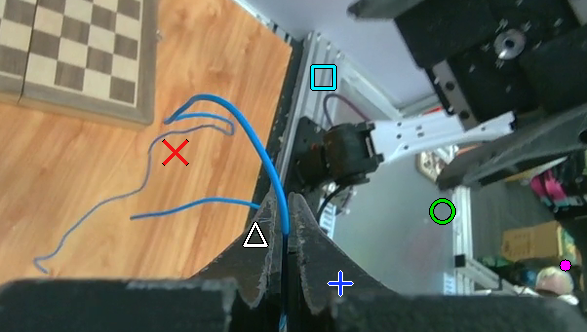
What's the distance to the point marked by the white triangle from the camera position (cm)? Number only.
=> 10.0
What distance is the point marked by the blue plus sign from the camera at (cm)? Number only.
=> 7.4
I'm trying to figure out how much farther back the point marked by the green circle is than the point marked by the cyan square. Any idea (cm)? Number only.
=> 15.4
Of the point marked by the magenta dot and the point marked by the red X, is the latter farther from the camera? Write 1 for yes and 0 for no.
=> 0
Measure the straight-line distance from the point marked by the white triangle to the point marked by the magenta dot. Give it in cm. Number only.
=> 305.1
